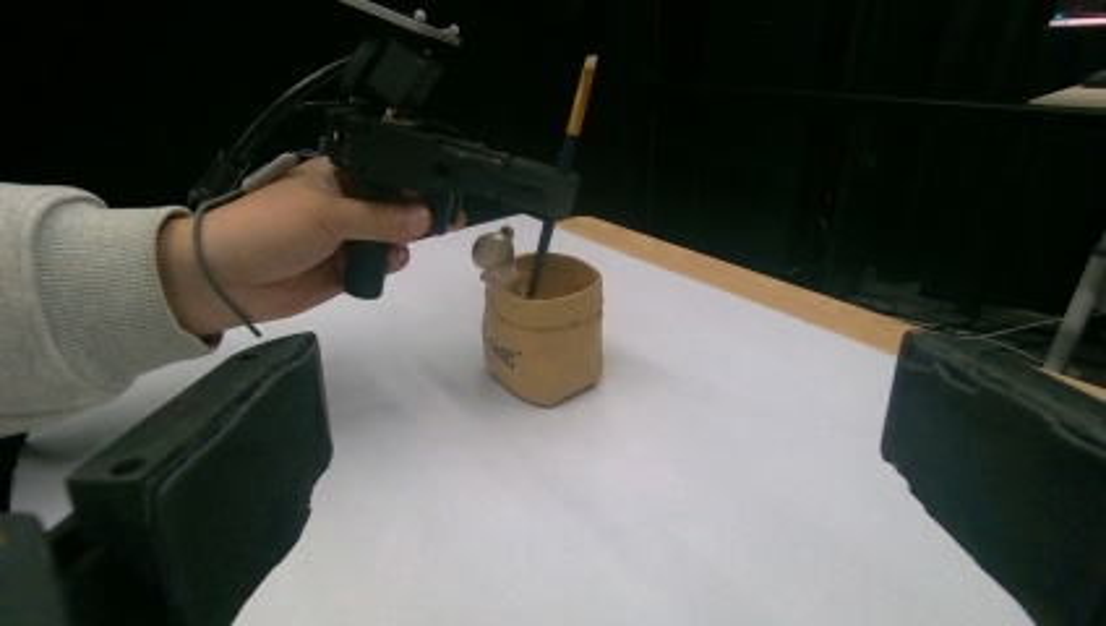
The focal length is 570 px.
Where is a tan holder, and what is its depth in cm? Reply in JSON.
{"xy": [543, 329], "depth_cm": 33.8}
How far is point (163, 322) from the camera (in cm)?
28.5
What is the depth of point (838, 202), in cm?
149.5
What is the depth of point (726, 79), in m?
1.494
